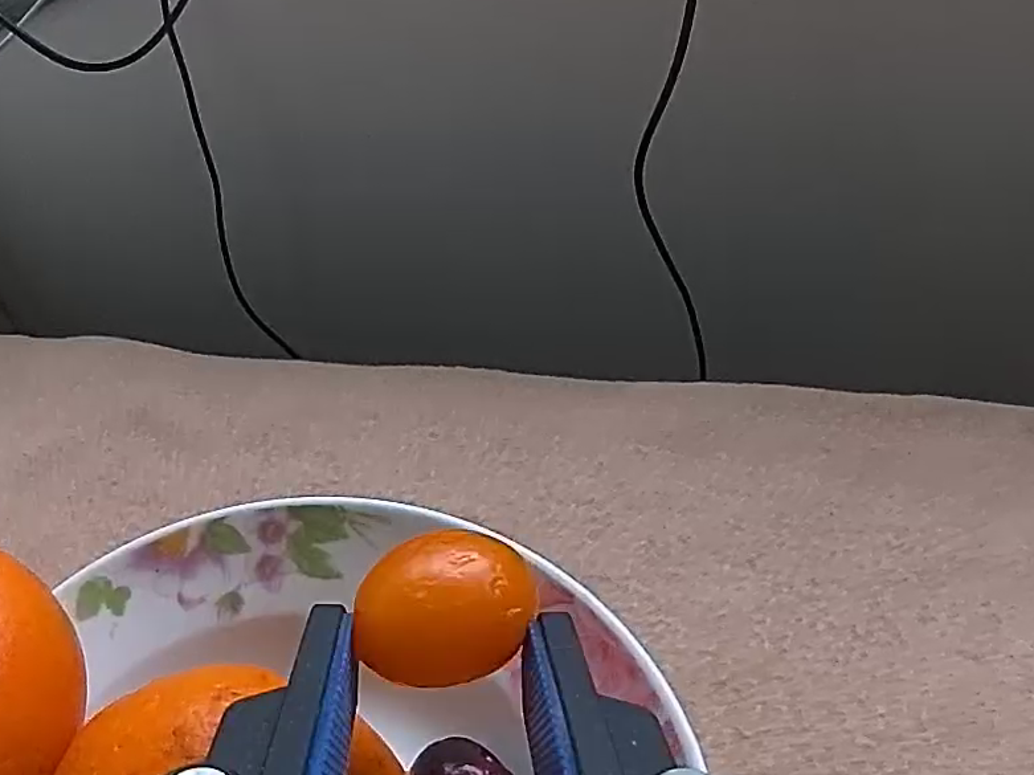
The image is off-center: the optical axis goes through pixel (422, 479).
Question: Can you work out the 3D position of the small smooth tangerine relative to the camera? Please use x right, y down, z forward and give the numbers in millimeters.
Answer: [2, 26, 115]

